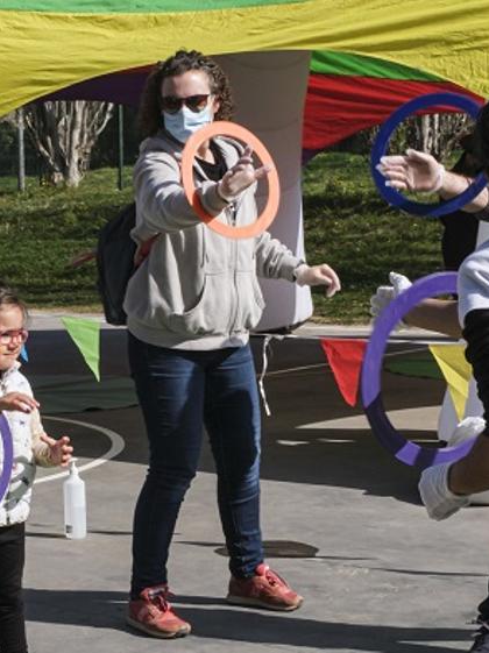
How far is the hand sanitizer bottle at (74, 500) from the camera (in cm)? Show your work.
Endpoints: (72, 460), (75, 539)
Actual size ≈ 33.7 cm
Size in pixels = √((75 - 72)² + (539 - 460)²) = 79 px
Focal length ≈ 1750 px
Distance from the camera = focal length · actual size / size in pixels = 1750 · 33.7 / 79 = 746.5 cm
